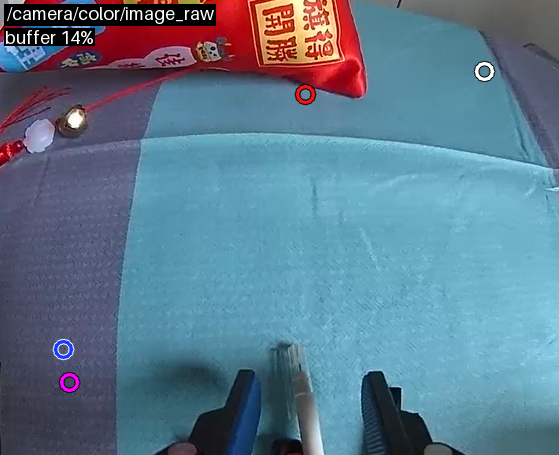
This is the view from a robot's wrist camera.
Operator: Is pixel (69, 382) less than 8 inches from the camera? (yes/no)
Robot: yes
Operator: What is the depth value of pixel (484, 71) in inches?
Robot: 9.7 inches
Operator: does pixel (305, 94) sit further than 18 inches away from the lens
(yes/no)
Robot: no
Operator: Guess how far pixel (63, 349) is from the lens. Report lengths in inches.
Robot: 5.2 inches
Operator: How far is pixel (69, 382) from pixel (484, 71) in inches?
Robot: 13.1 inches
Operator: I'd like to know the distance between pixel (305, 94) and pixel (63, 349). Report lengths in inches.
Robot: 7.0 inches
